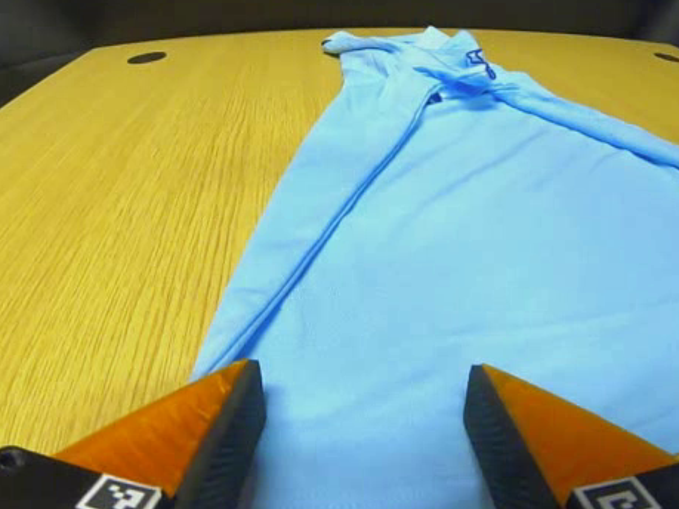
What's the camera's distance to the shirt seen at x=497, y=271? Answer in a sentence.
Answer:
In this image, the depth of the shirt seen at x=497, y=271 is roughly 20.8 cm.
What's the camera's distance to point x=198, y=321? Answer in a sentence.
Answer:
In this image, the depth of point x=198, y=321 is roughly 19.0 cm.
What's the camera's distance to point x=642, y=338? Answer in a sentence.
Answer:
In this image, the depth of point x=642, y=338 is roughly 16.7 cm.
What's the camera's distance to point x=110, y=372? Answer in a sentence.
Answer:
In this image, the depth of point x=110, y=372 is roughly 16.7 cm.
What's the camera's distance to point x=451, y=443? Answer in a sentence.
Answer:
In this image, the depth of point x=451, y=443 is roughly 14.4 cm.
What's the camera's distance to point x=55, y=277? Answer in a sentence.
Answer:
In this image, the depth of point x=55, y=277 is roughly 20.7 cm.
